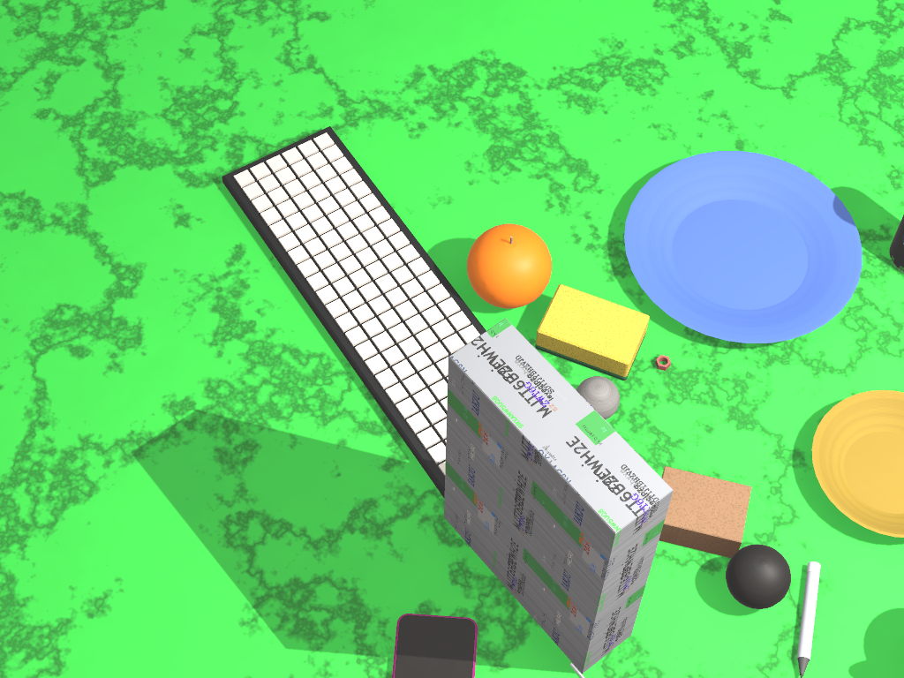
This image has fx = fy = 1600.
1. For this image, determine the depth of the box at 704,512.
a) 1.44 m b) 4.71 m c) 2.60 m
a
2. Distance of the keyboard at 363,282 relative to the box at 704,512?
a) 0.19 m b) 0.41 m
b
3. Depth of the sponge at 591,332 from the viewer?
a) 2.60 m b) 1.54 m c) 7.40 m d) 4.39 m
b
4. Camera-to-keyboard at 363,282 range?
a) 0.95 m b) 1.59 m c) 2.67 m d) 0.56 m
b
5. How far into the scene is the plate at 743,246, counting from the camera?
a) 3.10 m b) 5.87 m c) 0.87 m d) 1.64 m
d
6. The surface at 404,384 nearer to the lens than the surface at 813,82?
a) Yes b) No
a
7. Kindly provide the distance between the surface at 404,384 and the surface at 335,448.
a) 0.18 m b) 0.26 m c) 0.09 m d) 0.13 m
c
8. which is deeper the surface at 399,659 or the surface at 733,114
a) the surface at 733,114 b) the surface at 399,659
a
